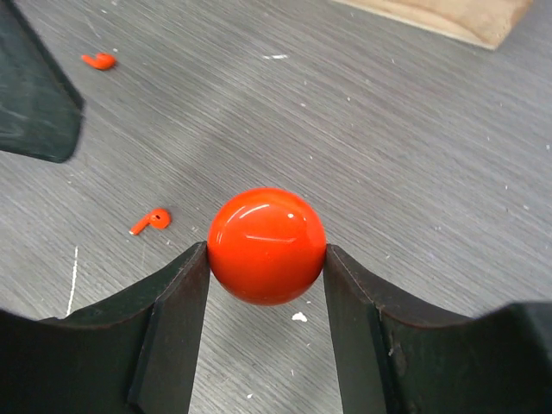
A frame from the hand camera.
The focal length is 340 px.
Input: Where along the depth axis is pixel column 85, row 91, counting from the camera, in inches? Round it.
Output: The camera is 12 inches from pixel column 85, row 91.
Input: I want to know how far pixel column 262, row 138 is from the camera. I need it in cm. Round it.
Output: 30 centimeters.
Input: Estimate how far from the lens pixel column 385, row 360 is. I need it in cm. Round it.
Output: I'd say 7 centimeters.
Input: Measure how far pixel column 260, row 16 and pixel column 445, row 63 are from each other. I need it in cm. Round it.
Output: It's about 19 centimeters.
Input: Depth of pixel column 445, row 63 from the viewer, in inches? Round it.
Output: It's about 13 inches away.
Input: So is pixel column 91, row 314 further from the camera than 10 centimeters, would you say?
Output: No.
